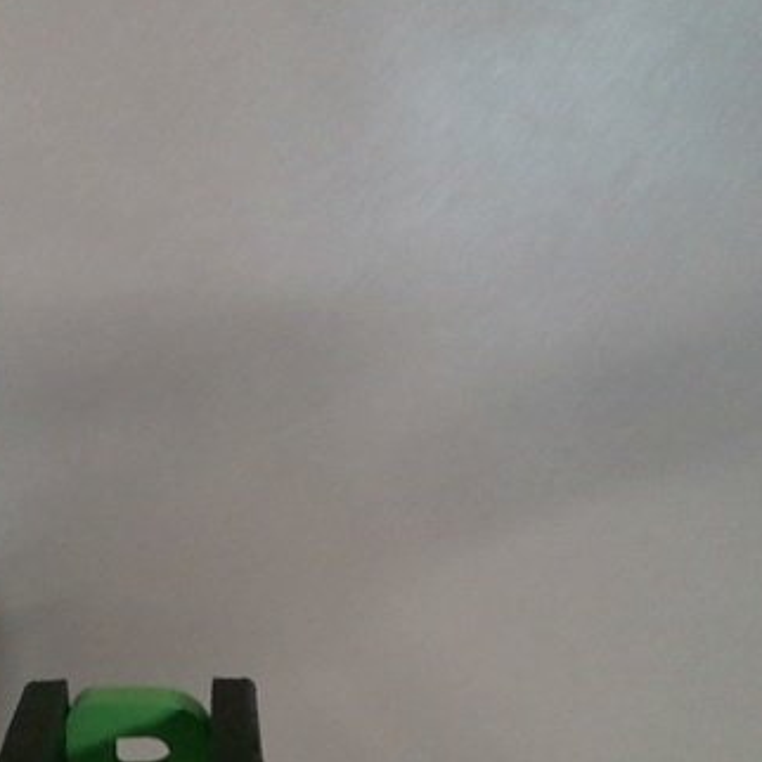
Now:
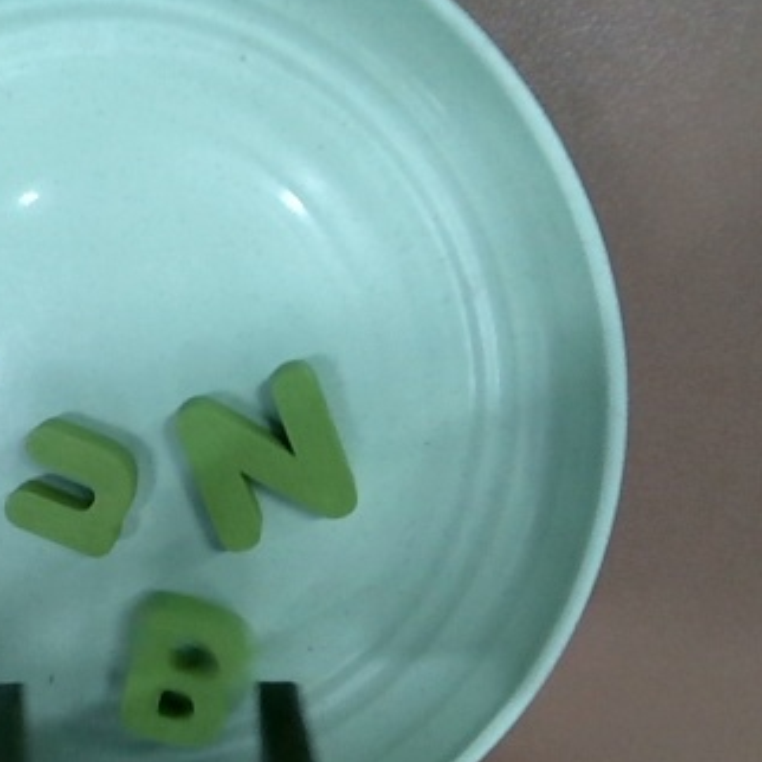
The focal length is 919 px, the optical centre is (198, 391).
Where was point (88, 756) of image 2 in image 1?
out of view
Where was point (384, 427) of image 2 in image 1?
out of view
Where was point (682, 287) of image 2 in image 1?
[4, 689]
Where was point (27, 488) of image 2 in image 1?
out of view
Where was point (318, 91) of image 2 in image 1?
out of view
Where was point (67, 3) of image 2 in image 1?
out of view
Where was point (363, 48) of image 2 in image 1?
out of view
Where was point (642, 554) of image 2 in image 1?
out of view
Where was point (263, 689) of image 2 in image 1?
on the gripper
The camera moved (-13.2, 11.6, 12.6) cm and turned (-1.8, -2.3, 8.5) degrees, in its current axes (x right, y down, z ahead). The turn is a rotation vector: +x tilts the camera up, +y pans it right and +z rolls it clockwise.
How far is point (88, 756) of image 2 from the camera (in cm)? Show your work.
Match in image 1: out of view, so can't triangulate
Estimated depth ~ 20.2 cm
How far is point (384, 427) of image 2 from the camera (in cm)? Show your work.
Match in image 1: out of view, so can't triangulate
Estimated depth ~ 18.5 cm
